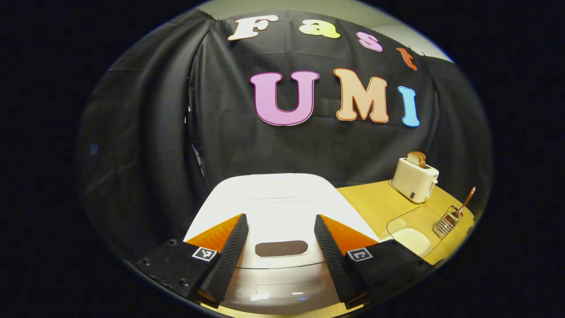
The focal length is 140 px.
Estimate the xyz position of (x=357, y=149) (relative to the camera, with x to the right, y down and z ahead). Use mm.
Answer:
(379, -71, 640)

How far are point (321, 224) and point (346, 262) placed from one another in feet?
0.22

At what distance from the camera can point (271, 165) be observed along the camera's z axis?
0.65 meters

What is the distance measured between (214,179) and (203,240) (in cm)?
58.9

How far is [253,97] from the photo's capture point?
1.869 feet

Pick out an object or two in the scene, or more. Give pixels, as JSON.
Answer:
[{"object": "white rice cooker", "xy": [273, 203]}]

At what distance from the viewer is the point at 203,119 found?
0.51 metres

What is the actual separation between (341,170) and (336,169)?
1.32 inches

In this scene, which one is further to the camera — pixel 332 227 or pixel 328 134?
pixel 328 134

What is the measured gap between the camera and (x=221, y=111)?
534 millimetres

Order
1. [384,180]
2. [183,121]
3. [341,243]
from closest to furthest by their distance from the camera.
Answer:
[341,243] < [183,121] < [384,180]

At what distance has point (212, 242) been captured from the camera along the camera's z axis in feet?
0.28

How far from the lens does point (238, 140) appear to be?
1.926 feet

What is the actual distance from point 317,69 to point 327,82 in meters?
0.09

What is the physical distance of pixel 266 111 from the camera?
58.3 centimetres

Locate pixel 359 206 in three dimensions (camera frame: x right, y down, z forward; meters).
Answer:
(0.298, 0.197, 0.469)

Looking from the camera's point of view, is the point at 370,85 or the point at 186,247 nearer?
the point at 186,247

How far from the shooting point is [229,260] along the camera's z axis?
0.243ft
